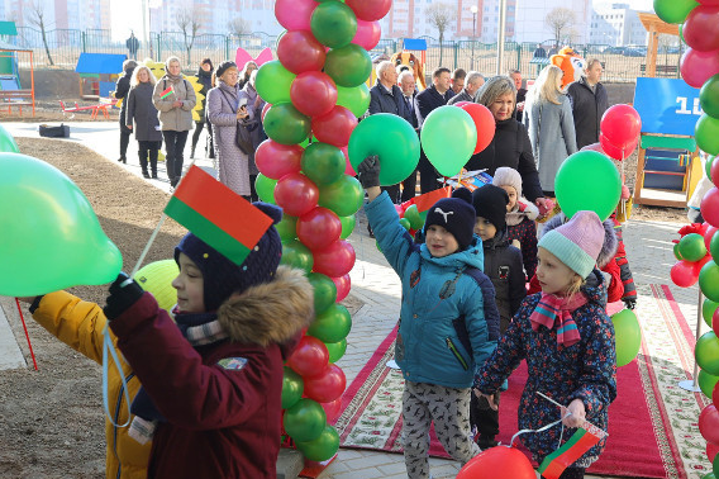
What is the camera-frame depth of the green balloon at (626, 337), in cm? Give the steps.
Edge pixels: (624, 308), (630, 362)
True span across the line of sight ≈ 31.3 cm
Span in the image = √((630 − 624)² + (362 − 308)²) = 54 px
Focal length ≈ 820 px
Depth = focal length × true span / span in the image = 820 × 31.3 / 54 = 475.3 cm
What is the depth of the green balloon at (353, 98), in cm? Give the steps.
Edge pixels: (358, 85), (358, 118)
True span across the line of sight ≈ 18.5 cm
Span in the image = 118 − 85 = 33 px
Depth = focal length × true span / span in the image = 820 × 18.5 / 33 = 459.7 cm
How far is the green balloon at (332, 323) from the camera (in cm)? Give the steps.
Edge pixels: (309, 327), (351, 327)
True span across the line of sight ≈ 24.1 cm
Span in the image = 351 − 309 = 42 px
Depth = focal length × true span / span in the image = 820 × 24.1 / 42 = 470.5 cm
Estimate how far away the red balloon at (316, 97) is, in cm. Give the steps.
Edge pixels: (289, 93), (337, 93)
True span across the line of sight ≈ 25.0 cm
Span in the image = 337 − 289 = 48 px
Depth = focal length × true span / span in the image = 820 × 25.0 / 48 = 427.1 cm
